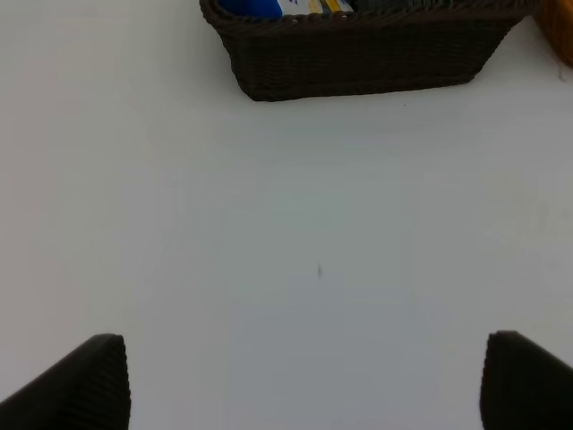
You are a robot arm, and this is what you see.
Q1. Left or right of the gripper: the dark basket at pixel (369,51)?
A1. Right, as far as I can tell.

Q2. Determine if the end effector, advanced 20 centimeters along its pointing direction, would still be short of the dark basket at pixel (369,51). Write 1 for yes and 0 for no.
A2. 1

